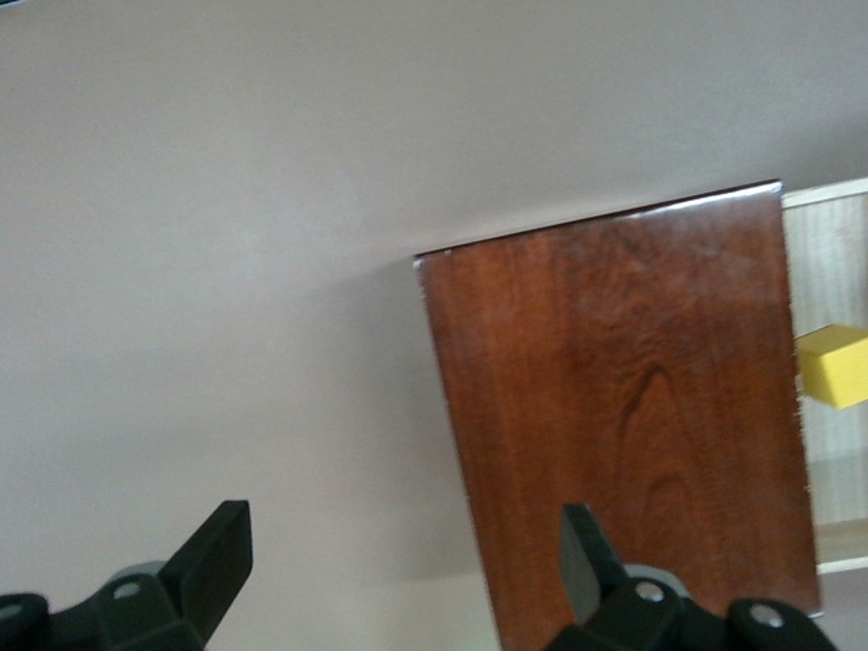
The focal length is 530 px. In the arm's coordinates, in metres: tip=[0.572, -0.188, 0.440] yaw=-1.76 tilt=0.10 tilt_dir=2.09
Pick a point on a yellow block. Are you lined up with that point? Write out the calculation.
Yellow block: at (833, 353)
Going straight down, the gripper lands at: (447, 367)
Offset right in the picture ≈ 0.310 m
Offset up in the picture ≈ -0.003 m
Picture right, in the arm's axes = (cos(yaw), sin(yaw)) = (cos(-1.76), sin(-1.76)) = (-0.188, -0.982)
Picture up, in the arm's axes = (-sin(yaw), cos(yaw)) = (0.982, -0.188)
Move = offset right × picture right + offset up × picture up = 0.310 × (-0.188, -0.982) + (-0.003) × (0.982, -0.188) = (-0.061, -0.304) m
Goal = tip + move = (0.572, -0.188) + (-0.061, -0.304) = (0.511, -0.492) m
Length of the move = √((-0.061)² + (-0.304)²) = 0.310 m
Lined up (within 0.02 m)? 0.310 ≥ 0.02, so no
